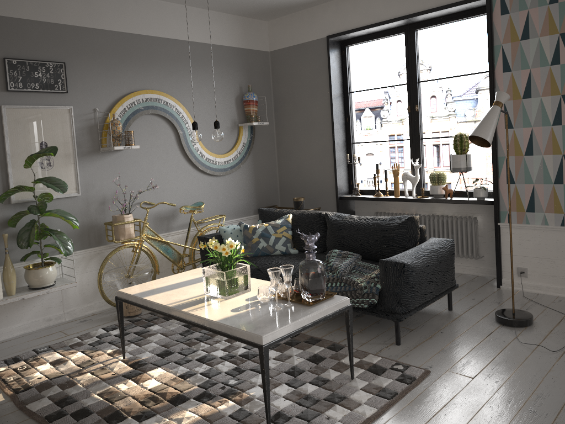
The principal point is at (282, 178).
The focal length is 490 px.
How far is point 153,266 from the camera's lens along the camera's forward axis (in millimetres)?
4757

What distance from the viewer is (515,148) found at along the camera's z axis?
4275 mm

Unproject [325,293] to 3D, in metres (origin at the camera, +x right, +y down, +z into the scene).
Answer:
(0.26, 0.69, 2.94)

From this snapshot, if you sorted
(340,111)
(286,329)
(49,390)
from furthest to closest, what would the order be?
1. (340,111)
2. (49,390)
3. (286,329)

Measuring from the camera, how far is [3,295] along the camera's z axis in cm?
385

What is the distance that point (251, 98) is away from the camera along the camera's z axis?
574 centimetres

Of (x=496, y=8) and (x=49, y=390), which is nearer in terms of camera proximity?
(x=49, y=390)

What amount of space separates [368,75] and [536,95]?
1505 inches

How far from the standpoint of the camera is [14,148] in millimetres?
4025

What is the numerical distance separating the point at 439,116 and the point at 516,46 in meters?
34.6

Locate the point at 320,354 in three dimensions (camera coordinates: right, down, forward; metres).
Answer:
(0.25, 1.17, 3.25)

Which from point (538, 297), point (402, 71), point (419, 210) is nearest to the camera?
point (538, 297)

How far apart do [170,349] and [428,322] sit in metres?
1.93

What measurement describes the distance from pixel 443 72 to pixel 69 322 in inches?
1433

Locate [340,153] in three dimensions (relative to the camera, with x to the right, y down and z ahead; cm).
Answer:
(67, -29, 564)

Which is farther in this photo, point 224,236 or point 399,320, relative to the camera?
point 224,236

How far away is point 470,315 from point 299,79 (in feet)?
10.9

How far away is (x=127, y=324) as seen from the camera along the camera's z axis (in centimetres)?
407

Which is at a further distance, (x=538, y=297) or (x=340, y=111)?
(x=340, y=111)

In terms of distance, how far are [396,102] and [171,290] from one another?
1506 inches

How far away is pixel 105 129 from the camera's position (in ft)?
15.0

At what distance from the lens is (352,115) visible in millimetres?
5706

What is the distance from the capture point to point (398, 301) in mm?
3339
